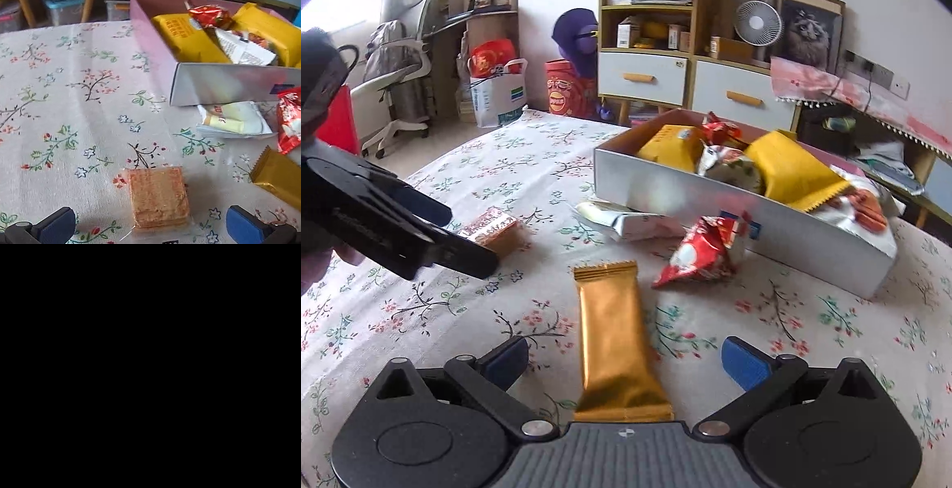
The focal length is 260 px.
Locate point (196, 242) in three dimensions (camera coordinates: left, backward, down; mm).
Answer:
(-30, -150, 78)

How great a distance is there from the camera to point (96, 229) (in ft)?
0.49

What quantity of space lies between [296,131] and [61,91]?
22.4cm

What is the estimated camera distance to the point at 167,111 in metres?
0.23

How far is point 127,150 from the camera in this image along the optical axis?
19.8 centimetres

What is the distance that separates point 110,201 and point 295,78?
22.0cm

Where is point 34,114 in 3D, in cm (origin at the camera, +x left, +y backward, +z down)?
(10.5, -21.6, -0.9)

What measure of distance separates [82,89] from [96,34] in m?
0.12

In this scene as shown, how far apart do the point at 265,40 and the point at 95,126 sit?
0.19m

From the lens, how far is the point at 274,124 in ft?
0.76

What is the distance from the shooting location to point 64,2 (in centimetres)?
94.9

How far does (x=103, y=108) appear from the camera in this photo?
0.749 feet

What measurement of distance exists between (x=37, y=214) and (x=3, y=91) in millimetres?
150

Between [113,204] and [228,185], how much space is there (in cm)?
8.8

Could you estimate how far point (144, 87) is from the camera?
0.26m

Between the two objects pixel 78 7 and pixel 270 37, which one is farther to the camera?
pixel 78 7

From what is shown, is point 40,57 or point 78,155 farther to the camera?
point 40,57

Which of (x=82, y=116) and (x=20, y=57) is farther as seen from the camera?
(x=20, y=57)

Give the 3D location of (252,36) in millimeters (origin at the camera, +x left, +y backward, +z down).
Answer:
(-108, -249, -94)

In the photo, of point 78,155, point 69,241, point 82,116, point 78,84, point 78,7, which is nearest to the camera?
point 69,241

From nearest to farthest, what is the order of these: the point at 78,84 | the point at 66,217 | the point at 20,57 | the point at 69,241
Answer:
1. the point at 66,217
2. the point at 69,241
3. the point at 78,84
4. the point at 20,57

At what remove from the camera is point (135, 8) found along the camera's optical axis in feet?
1.02

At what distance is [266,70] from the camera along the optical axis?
0.729ft
